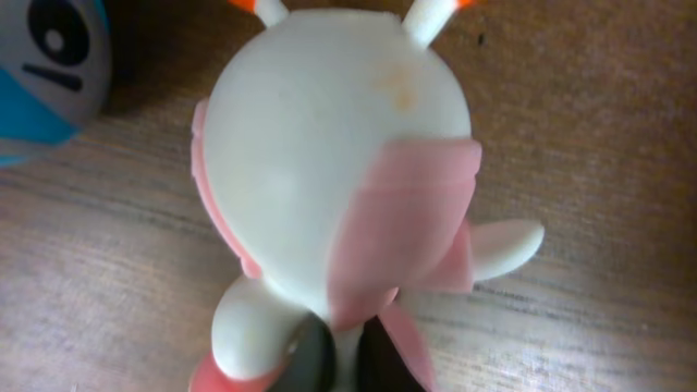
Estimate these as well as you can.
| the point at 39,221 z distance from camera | 11.7 centimetres |
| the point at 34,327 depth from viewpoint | 12.4 centimetres |
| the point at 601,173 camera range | 10.6 centimetres |
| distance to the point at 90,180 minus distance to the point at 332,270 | 3.3 centimetres |
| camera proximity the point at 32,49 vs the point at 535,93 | the point at 32,49 |
